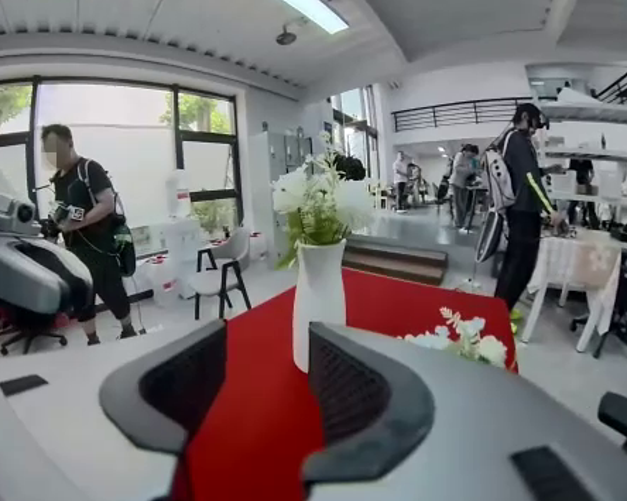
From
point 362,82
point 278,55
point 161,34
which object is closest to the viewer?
point 161,34

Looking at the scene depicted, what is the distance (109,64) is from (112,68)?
7.3 centimetres

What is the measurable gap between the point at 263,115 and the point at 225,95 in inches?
26.77

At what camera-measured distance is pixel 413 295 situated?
2.119 ft

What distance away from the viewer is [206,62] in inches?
72.44

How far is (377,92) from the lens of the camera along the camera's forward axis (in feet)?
20.64

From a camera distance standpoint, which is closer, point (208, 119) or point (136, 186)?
point (136, 186)

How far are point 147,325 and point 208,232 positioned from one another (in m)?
1.66

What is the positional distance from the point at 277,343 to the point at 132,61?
9.831ft

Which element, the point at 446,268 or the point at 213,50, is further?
the point at 446,268

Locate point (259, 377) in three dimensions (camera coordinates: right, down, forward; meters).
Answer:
(-0.091, 0.238, 0.365)

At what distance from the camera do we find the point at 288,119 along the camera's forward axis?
3.27 metres

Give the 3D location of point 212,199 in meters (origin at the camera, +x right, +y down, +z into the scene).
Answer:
(-1.473, -0.734, 2.839)

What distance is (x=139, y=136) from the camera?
1823 millimetres

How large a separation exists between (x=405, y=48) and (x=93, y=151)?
4.13 metres

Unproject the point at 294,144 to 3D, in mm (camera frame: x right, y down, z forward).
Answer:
(-235, -1512, 2825)

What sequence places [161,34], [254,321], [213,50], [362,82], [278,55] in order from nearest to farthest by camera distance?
1. [254,321]
2. [161,34]
3. [213,50]
4. [278,55]
5. [362,82]

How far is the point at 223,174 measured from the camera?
2.90m

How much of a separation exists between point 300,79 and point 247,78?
99.0cm

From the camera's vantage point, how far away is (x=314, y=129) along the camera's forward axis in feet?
12.56

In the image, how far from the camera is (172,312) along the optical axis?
184.1cm

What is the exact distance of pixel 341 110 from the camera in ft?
15.96

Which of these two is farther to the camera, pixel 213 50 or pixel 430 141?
pixel 430 141
